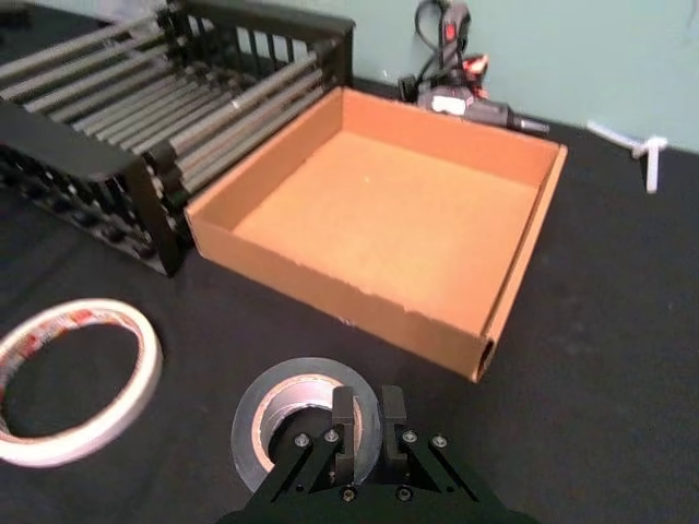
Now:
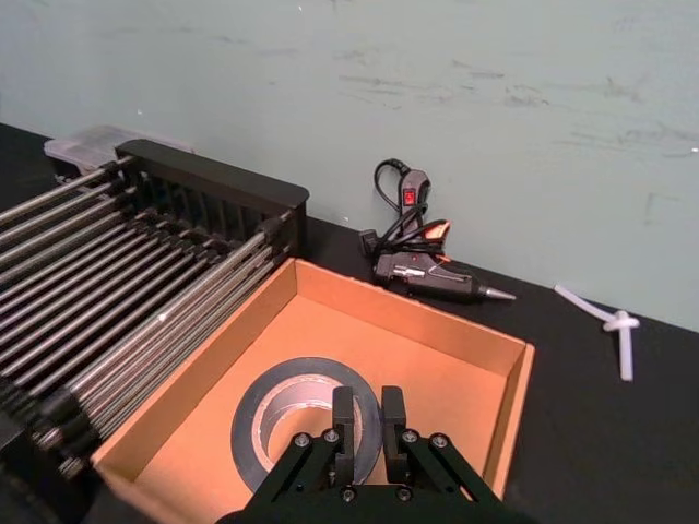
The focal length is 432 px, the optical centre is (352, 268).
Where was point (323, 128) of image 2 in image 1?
out of view
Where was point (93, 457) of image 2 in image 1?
[187, 212]
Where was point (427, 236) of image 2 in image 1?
[466, 69]
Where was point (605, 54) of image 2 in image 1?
out of view
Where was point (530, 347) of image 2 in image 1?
[563, 151]
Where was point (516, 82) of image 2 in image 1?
out of view
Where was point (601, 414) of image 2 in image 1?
[624, 214]
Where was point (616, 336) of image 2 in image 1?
[644, 159]
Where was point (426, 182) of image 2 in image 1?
[467, 18]
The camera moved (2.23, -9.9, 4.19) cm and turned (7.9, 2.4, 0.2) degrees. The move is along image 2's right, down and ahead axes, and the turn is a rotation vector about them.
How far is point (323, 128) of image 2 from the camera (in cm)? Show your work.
Match in image 1: out of view, so can't triangulate
Estimated depth ~ 41.6 cm
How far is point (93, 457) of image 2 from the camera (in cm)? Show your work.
Match in image 1: (187, 212)
Lens distortion: small
Without the rotation = (187, 212) rotated by (-7.9, -2.4, -0.2) degrees = (167, 272)
Parallax in y = 272 - 457 = -185 px
Pixels from centre = 272 - 268 = 4 px
Depth = (focal length * move down - pixels from centre * move ahead) / parallax = (432 * (-9.9) - 4 * 4.19) / (-185) = (-4276.8 - 16.76) / (-185) = -4293.56 / (-185) = 23.2 cm
